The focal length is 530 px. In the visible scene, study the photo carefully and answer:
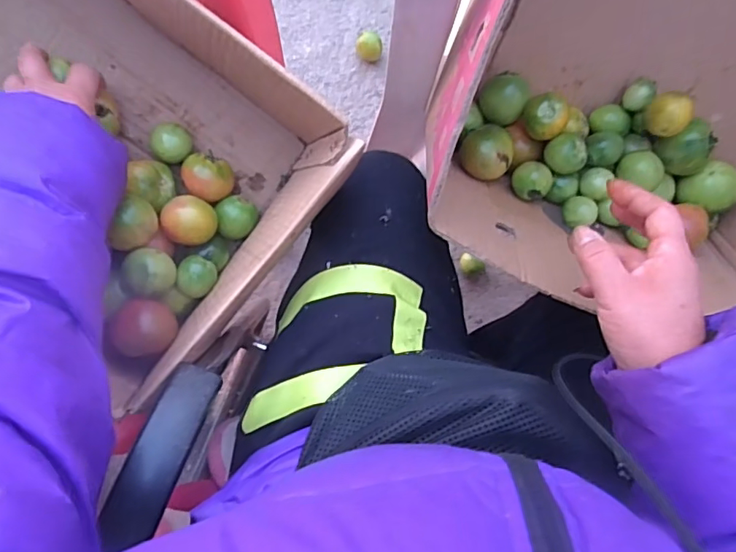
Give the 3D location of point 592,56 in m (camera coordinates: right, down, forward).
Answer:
(0.223, -0.218, 0.527)

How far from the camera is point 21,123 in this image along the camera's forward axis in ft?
1.169

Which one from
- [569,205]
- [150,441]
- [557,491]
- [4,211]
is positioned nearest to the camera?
[557,491]

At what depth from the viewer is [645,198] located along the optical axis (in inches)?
13.80

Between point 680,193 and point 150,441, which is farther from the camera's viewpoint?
point 680,193

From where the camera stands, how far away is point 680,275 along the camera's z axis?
1.020 ft

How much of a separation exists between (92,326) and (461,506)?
27.0 centimetres

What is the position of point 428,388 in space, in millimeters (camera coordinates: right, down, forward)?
(44, 81, 379)

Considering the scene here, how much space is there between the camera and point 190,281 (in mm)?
478

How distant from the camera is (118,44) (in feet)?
1.645

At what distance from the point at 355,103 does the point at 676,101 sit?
2.096 ft

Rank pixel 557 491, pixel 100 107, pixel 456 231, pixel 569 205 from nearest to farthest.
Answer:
pixel 557 491
pixel 456 231
pixel 100 107
pixel 569 205

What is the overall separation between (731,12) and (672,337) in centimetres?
37.9

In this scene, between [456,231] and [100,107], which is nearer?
[456,231]

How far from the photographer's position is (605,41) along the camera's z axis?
52.0 centimetres

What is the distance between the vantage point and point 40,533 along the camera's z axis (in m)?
0.218

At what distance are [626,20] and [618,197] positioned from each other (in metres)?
0.252

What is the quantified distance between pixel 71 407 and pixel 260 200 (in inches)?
12.32

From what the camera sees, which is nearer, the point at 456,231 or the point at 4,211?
the point at 4,211

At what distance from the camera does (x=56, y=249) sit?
322mm

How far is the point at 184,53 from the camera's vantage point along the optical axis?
51.9 centimetres

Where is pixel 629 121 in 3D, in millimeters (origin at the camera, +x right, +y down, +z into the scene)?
(263, -155, 530)

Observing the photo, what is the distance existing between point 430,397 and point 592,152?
0.309 metres
